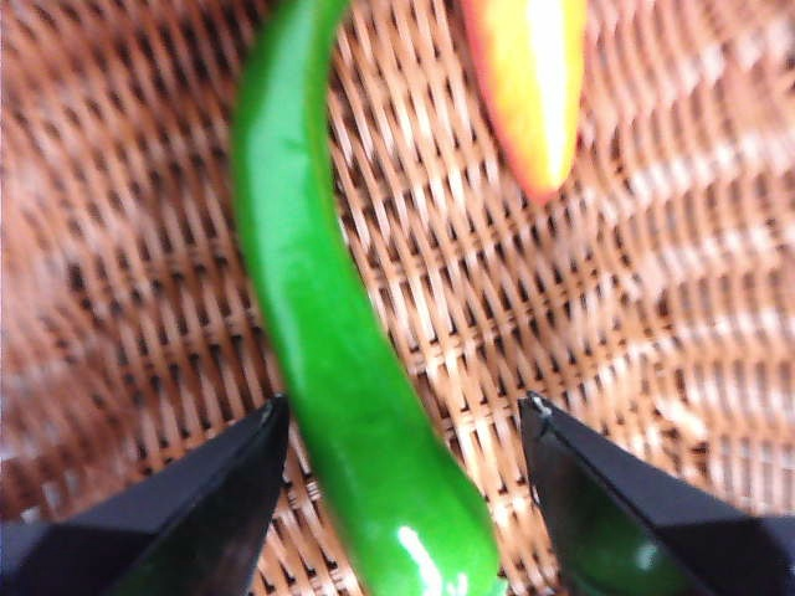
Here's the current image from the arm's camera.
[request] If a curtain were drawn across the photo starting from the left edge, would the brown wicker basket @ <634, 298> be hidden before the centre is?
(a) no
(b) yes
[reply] (a) no
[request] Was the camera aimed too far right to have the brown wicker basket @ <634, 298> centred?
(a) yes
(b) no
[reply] (b) no
